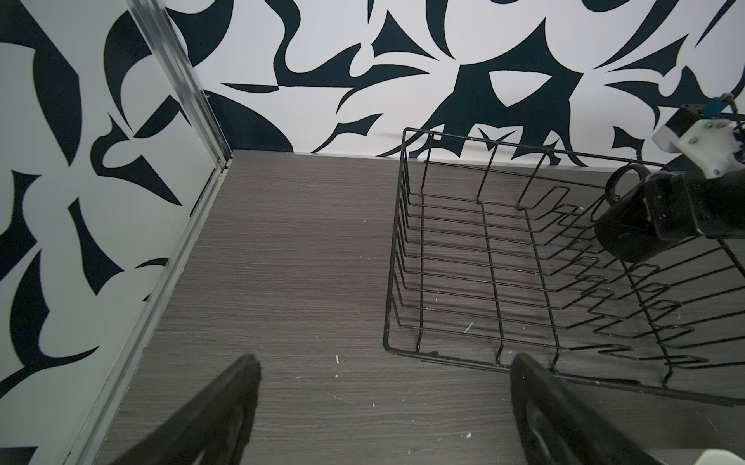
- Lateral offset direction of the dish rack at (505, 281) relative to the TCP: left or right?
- Right.
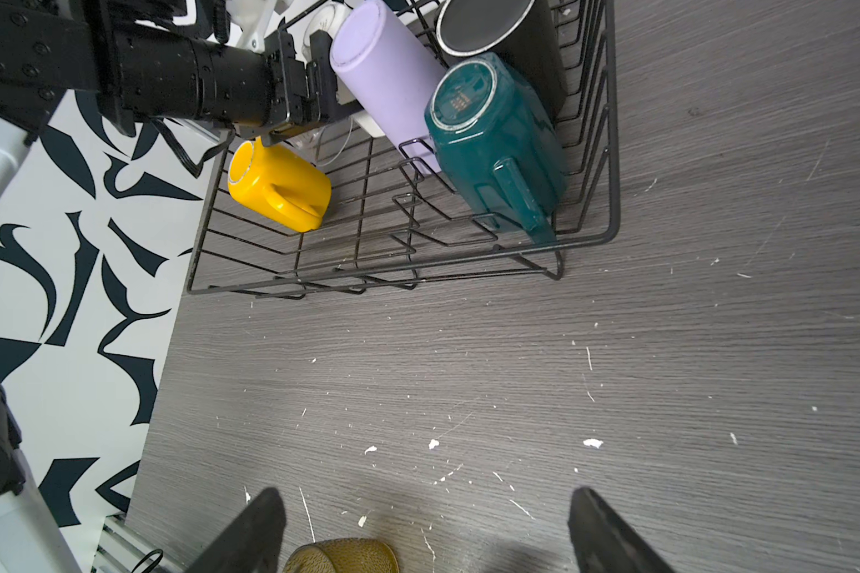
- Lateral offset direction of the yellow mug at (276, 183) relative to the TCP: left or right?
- Left.
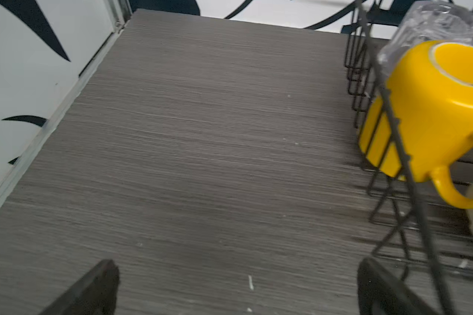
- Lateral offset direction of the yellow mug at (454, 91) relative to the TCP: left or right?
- Right.
